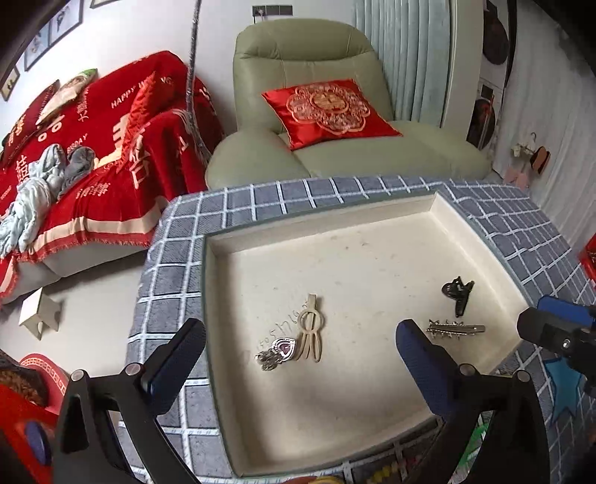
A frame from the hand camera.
From the camera's point of view, which is nearer: the green armchair at [317, 112] or the point at [261, 196]?
point at [261, 196]

I'd like the distance from the camera to the purple heart at [279, 346]. Give it in inches. Number only.
6.4

Tell me the distance from the viewpoint to the silver star barrette at [456, 328]. Give it in inches. Number only.
6.3

How far is the beige hair clip at [311, 330] from where the picture was taken in inches? Number only.
6.8

How far is the cream tray at [373, 261] from where the picture was taken in inches? Number only.
8.8

Now determine: the point at [268, 121] or the point at [370, 331], which is farther from the camera?
point at [268, 121]

Tell me the distance from the viewpoint to the point at [347, 78]. Give it in inches. Number only.
32.7

The point at [134, 105] vs the point at [435, 202]: is the first one farther from the camera? Yes or no?
Yes.

